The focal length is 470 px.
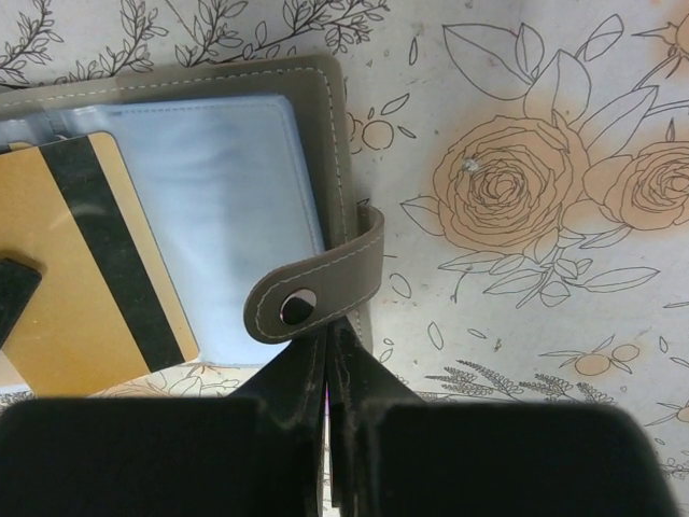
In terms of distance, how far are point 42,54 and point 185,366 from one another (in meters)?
0.113

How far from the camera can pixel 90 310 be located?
0.473 feet

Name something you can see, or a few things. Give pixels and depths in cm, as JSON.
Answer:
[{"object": "thin tan-gold credit card", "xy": [30, 238], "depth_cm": 12.9}]

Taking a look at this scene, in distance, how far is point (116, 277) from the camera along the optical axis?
14.2 cm

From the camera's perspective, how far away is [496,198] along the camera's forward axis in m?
0.131

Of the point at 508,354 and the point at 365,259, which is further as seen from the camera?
the point at 508,354

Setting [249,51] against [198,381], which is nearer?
[249,51]

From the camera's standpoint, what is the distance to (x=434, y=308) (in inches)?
6.04

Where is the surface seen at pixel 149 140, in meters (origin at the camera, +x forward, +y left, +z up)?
(0.124, 0.053, 0.032)

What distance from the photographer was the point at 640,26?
0.346 feet

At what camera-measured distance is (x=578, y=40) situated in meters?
0.108

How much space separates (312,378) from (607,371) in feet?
0.407

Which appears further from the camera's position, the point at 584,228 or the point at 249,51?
the point at 584,228

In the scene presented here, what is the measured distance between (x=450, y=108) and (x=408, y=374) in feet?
0.317

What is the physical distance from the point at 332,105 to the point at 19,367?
0.130m

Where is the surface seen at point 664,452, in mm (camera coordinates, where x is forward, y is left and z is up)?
(186, -127, -77)

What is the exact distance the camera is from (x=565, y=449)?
3.2 cm

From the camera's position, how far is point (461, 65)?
112mm
